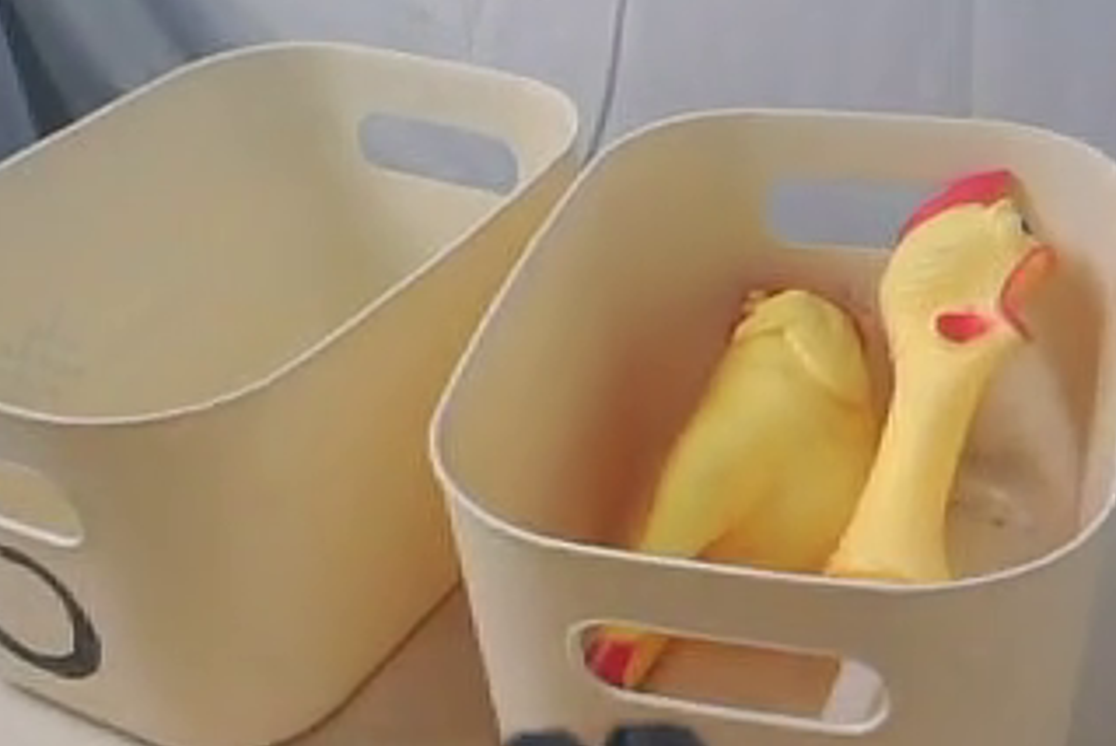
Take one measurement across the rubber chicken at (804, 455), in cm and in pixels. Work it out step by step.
Physical span ≈ 5.8 cm
Endpoints: (699, 410), (863, 481)
Span in pixels = √((863 − 699)² + (481 − 410)²) = 179 px
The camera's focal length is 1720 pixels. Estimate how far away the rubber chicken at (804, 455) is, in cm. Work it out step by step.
Depth = focal length × physical span / span in pixels = 1720 × 5.8 / 179 = 55.7 cm
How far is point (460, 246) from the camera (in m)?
0.539
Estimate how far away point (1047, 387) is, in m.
0.588
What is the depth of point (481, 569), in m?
0.432
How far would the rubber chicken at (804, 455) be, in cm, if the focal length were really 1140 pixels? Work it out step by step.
Depth = focal length × physical span / span in pixels = 1140 × 5.8 / 179 = 36.9 cm
